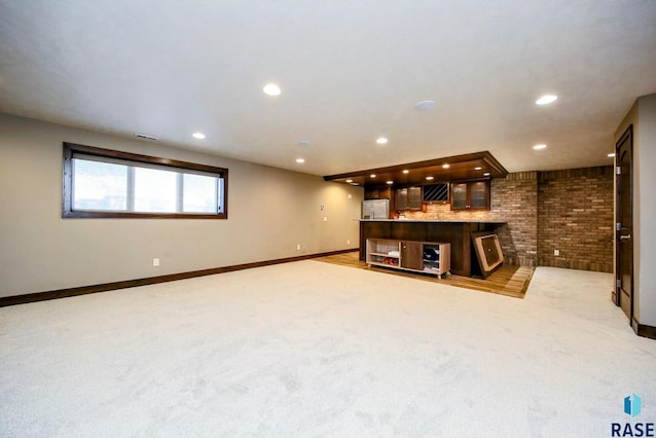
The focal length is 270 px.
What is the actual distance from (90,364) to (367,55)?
125 inches

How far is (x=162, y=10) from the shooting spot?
5.48ft

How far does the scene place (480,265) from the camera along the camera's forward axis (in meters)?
5.07

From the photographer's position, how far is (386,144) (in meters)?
4.51

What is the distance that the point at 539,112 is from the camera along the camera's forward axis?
10.2 feet

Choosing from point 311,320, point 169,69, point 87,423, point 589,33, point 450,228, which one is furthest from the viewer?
point 450,228

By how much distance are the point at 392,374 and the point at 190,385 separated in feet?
4.58

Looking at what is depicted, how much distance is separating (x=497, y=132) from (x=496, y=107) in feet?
3.14

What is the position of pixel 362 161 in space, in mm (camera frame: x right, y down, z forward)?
(744, -1234, 5826)

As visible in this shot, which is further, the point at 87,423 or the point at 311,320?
the point at 311,320

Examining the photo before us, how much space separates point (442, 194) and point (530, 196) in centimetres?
198

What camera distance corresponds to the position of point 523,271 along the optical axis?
5798mm

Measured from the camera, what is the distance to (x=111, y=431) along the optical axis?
1.42 metres

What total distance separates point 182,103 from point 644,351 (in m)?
5.03

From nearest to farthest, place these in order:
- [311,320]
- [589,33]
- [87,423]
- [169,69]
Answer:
1. [87,423]
2. [589,33]
3. [169,69]
4. [311,320]

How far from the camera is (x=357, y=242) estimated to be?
9.08 metres

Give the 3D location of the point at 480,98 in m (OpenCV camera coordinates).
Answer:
(1.58, -1.25, 2.79)

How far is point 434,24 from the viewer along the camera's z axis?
1.76 metres

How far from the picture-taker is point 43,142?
3.62 metres

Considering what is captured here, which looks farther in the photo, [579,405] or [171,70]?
[171,70]

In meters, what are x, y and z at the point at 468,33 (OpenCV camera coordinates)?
(0.95, -1.26, 1.84)

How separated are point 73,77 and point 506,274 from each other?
23.4 ft
